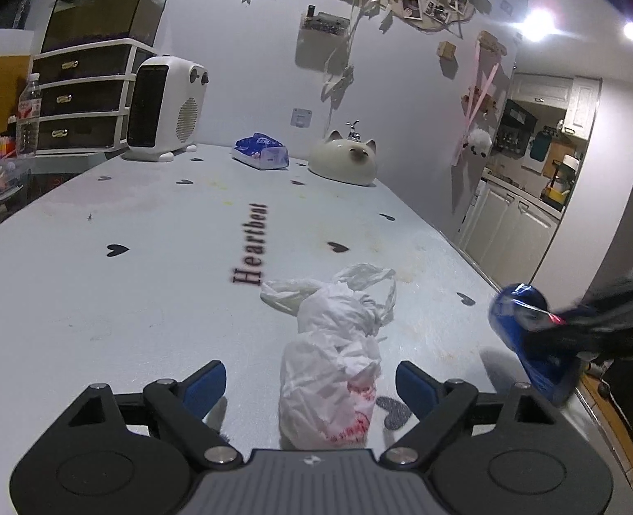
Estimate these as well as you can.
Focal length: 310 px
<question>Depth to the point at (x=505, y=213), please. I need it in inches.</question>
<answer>around 82.1 in</answer>
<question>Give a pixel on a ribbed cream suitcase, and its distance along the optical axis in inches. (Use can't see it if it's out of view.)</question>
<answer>can't see it</answer>
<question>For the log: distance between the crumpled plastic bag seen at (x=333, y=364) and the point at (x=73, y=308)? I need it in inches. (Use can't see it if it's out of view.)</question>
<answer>around 7.7 in</answer>
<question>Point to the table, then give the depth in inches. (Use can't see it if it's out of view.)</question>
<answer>(x=127, y=290), 8.3 in</answer>
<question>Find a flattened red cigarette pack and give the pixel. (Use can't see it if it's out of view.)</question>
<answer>can't see it</answer>
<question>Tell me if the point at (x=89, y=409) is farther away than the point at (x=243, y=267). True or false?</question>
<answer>false</answer>
